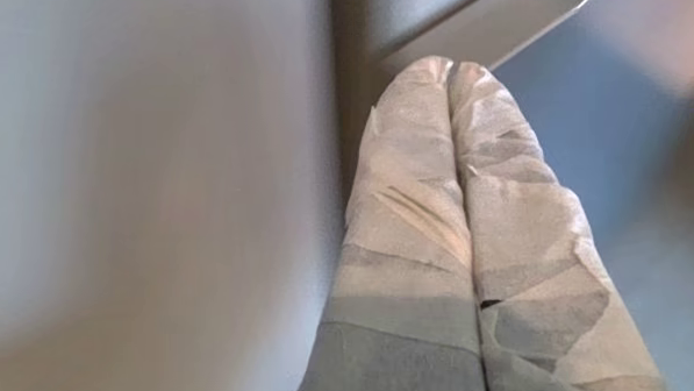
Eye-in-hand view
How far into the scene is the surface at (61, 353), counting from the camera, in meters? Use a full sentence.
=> In camera coordinates, the surface at (61, 353) has a depth of 0.559 meters.
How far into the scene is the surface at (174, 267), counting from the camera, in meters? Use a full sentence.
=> In camera coordinates, the surface at (174, 267) has a depth of 0.589 meters.
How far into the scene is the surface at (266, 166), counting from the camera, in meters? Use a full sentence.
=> In camera coordinates, the surface at (266, 166) has a depth of 0.579 meters.
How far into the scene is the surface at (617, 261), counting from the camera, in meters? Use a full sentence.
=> In camera coordinates, the surface at (617, 261) has a depth of 1.327 meters.
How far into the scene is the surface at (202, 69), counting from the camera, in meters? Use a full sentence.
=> In camera coordinates, the surface at (202, 69) has a depth of 0.456 meters.
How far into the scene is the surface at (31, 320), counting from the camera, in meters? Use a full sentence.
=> In camera coordinates, the surface at (31, 320) has a depth of 0.510 meters.
